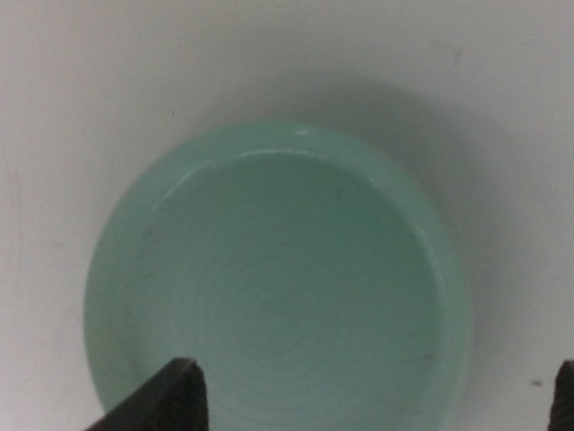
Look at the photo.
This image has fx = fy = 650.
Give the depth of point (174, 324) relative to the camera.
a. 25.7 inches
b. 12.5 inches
b.
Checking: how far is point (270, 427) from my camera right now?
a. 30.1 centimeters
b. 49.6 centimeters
a.
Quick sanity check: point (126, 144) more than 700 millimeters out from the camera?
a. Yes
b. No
b.
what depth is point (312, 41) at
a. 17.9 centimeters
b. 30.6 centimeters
b.
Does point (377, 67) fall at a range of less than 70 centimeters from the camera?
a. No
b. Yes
b.
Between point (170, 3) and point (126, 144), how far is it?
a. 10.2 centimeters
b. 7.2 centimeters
b.
